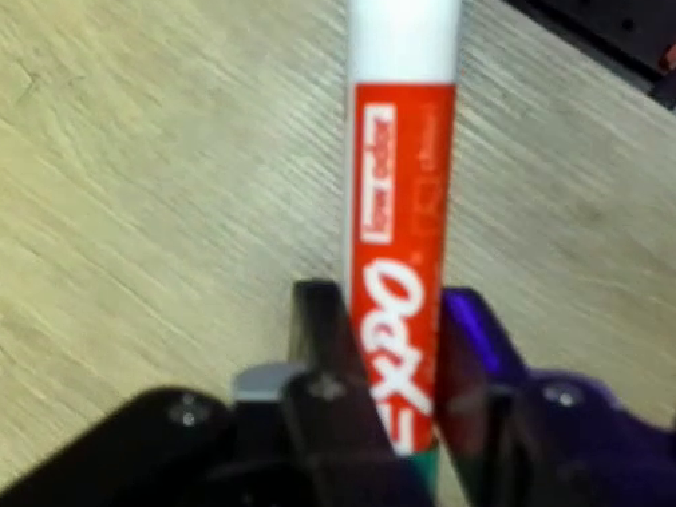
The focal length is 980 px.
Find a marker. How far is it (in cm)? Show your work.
Pixel: (402, 205)
Edge pixels: (349, 207), (447, 213)
Span in the image = √((447 - 349)² + (213 - 207)²) = 98 px
True span ≈ 1.6 cm
Depth = focal length × true span / span in the image = 980 × 1.6 / 98 = 16.0 cm
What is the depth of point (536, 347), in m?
0.360
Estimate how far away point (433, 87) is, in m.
0.159
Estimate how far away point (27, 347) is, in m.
0.395
